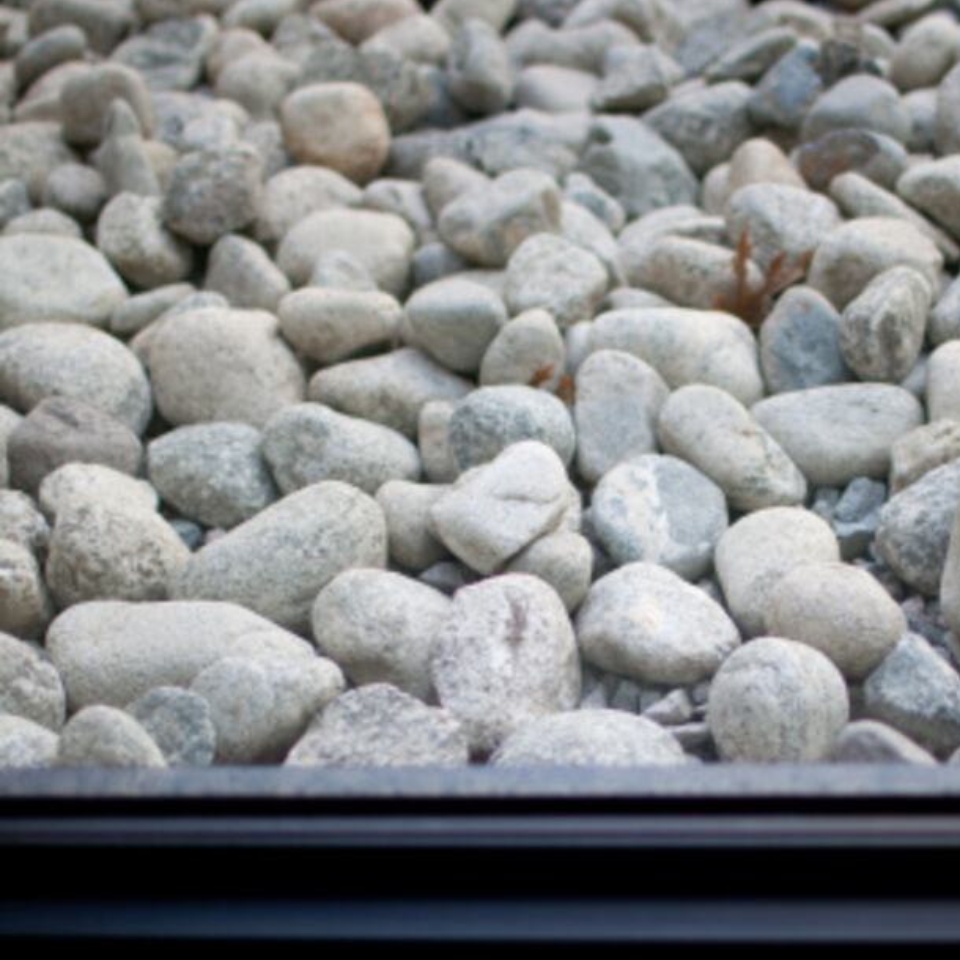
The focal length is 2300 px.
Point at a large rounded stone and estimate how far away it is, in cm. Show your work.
Pixel: (142, 646)
Edges: (51, 661), (269, 622)
Size in the image = sqrt((269 - 51)**2 + (661 - 622)**2) = 221 px
Real size ~ 9.5 cm
Depth = focal length * real size / size in the image = 2300 * 9.5 / 221 = 98.9 cm
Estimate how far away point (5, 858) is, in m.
0.78
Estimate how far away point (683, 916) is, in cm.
74.6
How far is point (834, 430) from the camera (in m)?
1.09
